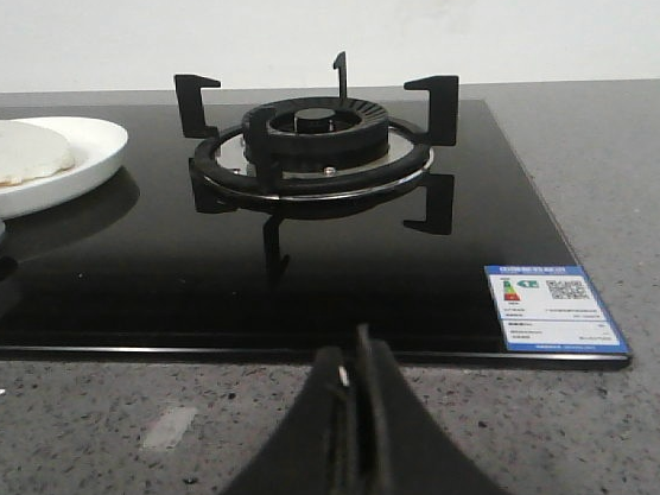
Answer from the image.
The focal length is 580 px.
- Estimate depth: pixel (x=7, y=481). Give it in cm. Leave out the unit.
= 19.6
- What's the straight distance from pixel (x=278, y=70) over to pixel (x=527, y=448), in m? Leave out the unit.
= 0.583
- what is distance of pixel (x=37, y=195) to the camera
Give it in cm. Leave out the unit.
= 35.7
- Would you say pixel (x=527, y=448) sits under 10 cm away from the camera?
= no
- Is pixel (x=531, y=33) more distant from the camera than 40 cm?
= yes
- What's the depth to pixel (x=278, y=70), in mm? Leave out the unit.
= 694
